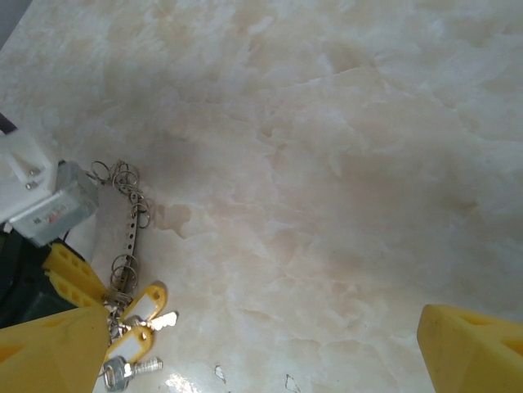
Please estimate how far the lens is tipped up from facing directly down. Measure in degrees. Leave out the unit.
30
